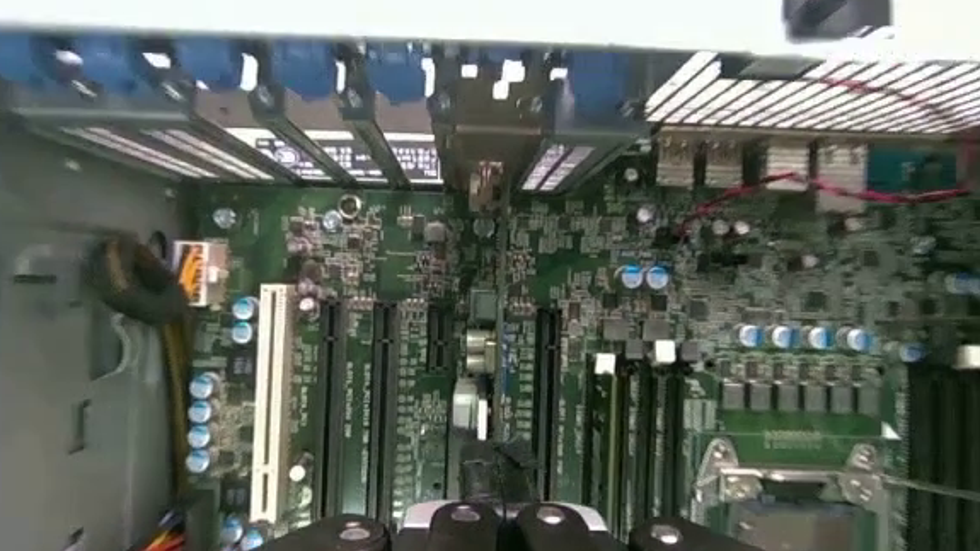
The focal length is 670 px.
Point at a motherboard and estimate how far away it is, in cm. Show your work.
Location: (697, 355)
Edges: (196, 343), (908, 384)
Apparent size = √((908 − 196)² + (384 − 343)²) = 713 px
True size ≈ 27.3 cm
Depth = focal length × true size / apparent size = 670 × 27.3 / 713 = 25.7 cm
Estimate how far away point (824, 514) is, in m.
0.252
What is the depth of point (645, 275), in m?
0.256
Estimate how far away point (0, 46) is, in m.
0.137
